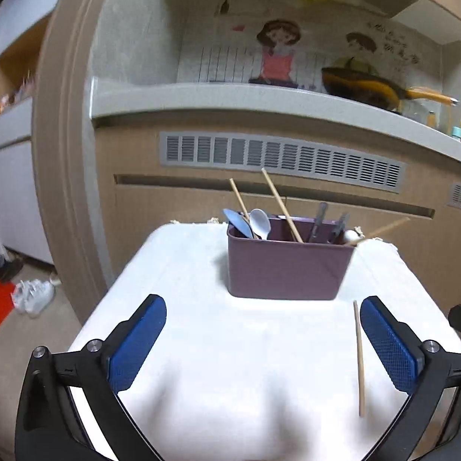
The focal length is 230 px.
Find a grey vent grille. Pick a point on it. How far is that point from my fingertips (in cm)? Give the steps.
Where the fingertips would meet: at (261, 287), depth ≈ 13.1 cm
Grey vent grille: at (212, 149), depth ≈ 47.2 cm
Ahead = object depth - fingertip depth = 47.2 - 13.1 = 34.1 cm
Right of the fingertips ≈ -10.7 cm
Down from the fingertips ≈ -20.3 cm
Total distance = √(ahead² + right² + down²) = √(34.1² + (-10.7)² + (-20.3)²) = 41.1 cm
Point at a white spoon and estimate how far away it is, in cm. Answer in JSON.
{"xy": [260, 223], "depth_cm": 35.7}
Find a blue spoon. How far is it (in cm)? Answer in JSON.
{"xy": [235, 218], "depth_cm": 33.0}
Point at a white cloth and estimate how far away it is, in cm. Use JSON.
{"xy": [237, 379], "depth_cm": 21.2}
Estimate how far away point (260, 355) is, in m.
0.25
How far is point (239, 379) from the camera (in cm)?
21.3
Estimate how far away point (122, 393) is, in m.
0.16
